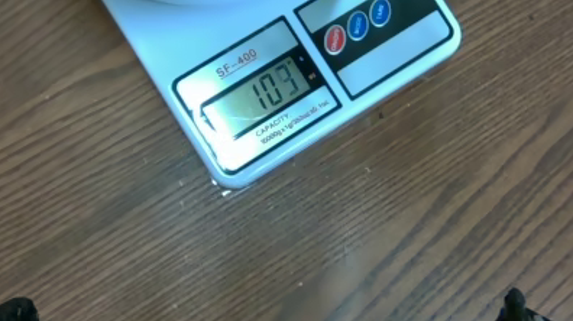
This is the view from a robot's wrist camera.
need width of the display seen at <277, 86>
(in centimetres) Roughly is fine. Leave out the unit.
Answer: 2
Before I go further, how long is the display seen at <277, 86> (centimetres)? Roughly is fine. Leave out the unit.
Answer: 5
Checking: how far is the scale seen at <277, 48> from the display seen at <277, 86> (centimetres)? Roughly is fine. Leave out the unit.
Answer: 2
